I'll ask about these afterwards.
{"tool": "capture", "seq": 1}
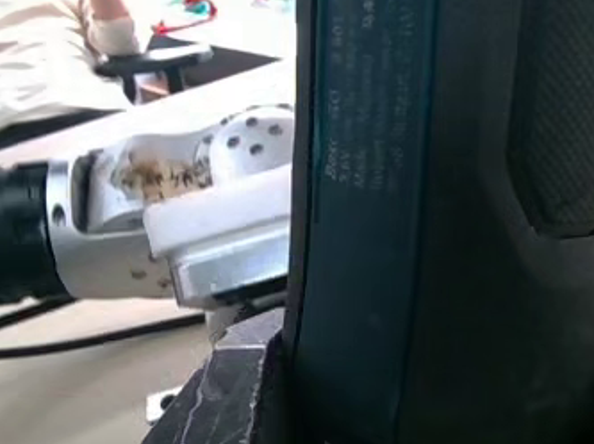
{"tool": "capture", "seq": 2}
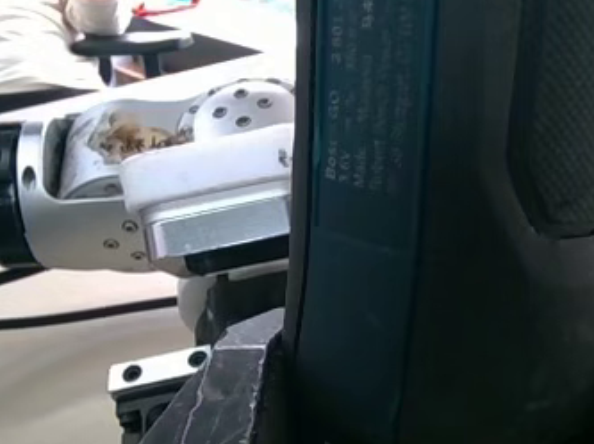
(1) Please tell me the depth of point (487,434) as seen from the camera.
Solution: 67 mm.
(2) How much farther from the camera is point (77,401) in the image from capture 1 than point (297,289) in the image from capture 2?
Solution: 255 mm.
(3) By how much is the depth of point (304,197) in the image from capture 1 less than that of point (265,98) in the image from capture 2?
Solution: 184 mm.
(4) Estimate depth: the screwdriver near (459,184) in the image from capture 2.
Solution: 61 mm.
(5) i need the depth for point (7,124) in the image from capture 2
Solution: 283 mm.
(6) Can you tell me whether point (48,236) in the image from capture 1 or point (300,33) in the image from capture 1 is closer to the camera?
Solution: Point (300,33) in the image from capture 1.
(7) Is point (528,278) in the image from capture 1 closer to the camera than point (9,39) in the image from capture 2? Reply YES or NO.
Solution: YES.
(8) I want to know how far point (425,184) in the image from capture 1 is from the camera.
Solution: 63 mm.
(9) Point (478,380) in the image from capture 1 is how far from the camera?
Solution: 66 mm.
